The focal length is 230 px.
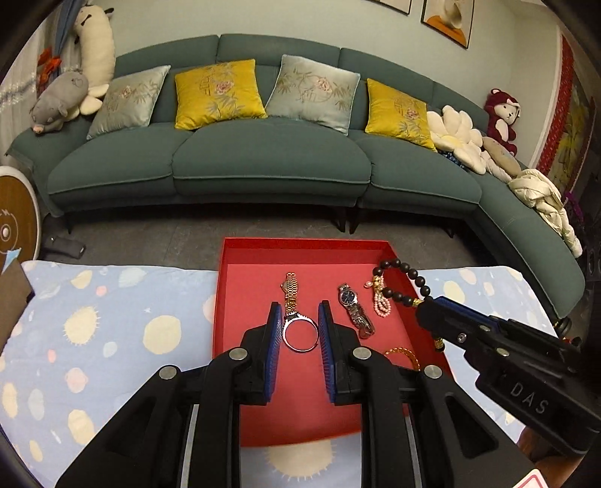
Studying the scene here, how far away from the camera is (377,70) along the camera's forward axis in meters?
1.031

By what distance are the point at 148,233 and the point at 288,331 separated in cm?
90.8

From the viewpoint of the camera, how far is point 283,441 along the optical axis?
0.168m

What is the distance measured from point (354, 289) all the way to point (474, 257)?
1.215 meters

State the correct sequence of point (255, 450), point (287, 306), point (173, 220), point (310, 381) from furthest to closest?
point (173, 220) → point (287, 306) → point (310, 381) → point (255, 450)

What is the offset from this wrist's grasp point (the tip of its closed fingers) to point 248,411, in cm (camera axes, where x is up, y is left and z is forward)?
(-12.2, 5.2, 5.5)

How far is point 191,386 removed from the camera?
2.56 inches

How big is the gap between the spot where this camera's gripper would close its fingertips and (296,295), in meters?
0.165

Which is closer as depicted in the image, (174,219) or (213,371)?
(213,371)

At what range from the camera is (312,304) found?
0.293 m

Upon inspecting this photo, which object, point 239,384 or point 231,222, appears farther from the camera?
point 231,222

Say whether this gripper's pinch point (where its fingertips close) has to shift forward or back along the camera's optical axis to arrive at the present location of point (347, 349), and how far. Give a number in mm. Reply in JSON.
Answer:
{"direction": "back", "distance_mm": 48}

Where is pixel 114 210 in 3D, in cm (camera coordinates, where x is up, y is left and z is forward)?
(22.4, 100.5, 93.1)

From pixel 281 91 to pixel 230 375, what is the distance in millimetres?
1180

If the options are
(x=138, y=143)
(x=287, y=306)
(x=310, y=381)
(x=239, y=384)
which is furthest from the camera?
(x=138, y=143)

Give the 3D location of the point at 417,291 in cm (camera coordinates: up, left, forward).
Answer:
(-5.9, -17.4, 31.6)

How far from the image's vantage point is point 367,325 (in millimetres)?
270

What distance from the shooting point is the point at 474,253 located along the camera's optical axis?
3.681ft

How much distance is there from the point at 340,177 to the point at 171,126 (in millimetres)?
761

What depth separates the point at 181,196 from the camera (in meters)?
0.736

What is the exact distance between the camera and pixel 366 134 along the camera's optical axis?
984 millimetres

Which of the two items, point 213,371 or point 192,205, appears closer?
point 213,371

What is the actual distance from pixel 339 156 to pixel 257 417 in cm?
79.0

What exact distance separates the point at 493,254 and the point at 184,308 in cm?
125.3

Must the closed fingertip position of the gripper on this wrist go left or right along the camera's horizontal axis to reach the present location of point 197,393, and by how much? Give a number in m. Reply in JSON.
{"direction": "left", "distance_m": 0.036}

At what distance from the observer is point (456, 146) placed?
1.025 meters

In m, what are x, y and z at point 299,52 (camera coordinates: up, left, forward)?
(1.116, 0.013, 0.942)
